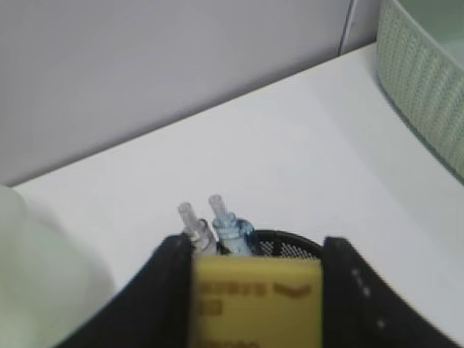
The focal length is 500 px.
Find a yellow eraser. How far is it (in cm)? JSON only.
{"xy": [256, 305], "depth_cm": 11.0}
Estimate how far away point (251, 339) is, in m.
0.11
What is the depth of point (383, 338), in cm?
7.6
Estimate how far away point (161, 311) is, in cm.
8.6
